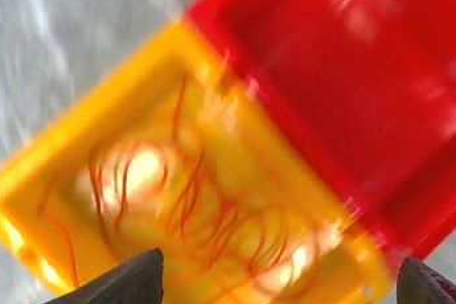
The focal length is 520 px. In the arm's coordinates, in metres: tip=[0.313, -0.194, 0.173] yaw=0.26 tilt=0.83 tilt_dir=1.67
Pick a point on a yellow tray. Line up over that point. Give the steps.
Yellow tray: at (167, 161)
Going straight down, the gripper lands at: (245, 218)
Gap right in the picture ≈ -0.045 m
Gap up in the picture ≈ 0.034 m
Picture right, in the arm's axes = (cos(yaw), sin(yaw)) = (cos(0.26), sin(0.26)) = (0.966, 0.257)
Picture up, in the arm's axes = (-sin(yaw), cos(yaw)) = (-0.257, 0.966)
Move = gap right × picture right + gap up × picture up = -0.045 × (0.966, 0.257) + 0.034 × (-0.257, 0.966) = (-0.052, 0.021) m
Target = tip + move = (0.313, -0.194) + (-0.052, 0.021) = (0.261, -0.173) m
Distance to move = √((-0.052)² + 0.021²) = 0.056 m
Already lined up (within 0.02 m)? 0.056 ≥ 0.02, so no
